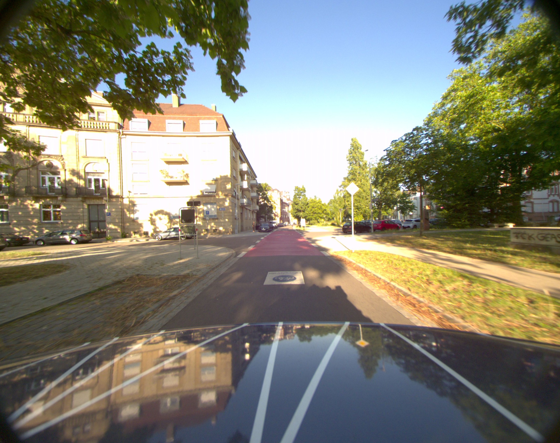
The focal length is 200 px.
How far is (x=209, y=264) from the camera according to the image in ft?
26.0

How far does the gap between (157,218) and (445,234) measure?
30.8 m

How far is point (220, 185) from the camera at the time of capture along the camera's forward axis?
2721cm

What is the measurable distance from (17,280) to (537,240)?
16.0m

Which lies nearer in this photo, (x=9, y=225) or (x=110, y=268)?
(x=110, y=268)

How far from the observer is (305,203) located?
43.2 m

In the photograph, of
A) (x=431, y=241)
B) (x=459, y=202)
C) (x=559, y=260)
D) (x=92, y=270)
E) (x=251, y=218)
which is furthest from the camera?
(x=251, y=218)

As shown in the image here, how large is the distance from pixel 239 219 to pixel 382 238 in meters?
22.4

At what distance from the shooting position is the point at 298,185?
44105mm

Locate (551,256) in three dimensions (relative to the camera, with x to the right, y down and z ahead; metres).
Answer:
(8.27, 1.01, 6.02)

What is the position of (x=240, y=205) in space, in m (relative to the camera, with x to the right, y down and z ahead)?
(-6.80, -2.97, 32.69)

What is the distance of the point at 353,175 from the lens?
45092mm

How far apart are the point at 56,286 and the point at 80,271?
1976mm

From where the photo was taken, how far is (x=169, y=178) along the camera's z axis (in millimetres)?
25693

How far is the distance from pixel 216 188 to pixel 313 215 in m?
53.9

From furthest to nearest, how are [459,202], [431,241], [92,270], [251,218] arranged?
1. [251,218]
2. [459,202]
3. [431,241]
4. [92,270]

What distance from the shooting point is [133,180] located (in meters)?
26.0

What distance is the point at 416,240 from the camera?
11348mm

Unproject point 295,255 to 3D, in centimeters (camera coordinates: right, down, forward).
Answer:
(68, 150, 926)

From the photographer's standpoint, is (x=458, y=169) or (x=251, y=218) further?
(x=251, y=218)

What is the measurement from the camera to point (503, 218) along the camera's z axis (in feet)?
60.0

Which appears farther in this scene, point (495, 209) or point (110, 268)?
point (495, 209)

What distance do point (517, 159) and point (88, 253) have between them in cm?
3619
